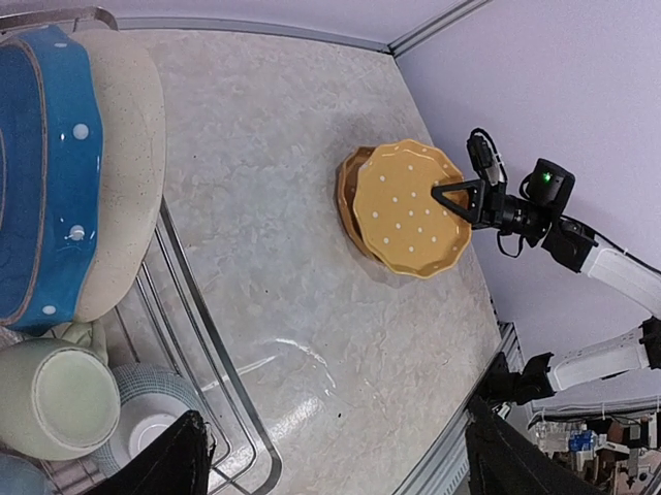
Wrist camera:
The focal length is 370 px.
Swiping the light green mug toward the gripper: left or right, from the camera's view?
A: left
B: right
B
Suppose a fan blew on the light green mug from the side that faces the centre of the picture. Which way would it get pushed, right or left?
A: left
B: right
A
Suppose the cream plate at (125, 74) gets flicked horizontally so it leaves the picture as soon as possible. Does it go left or right?
A: right
B: left
B
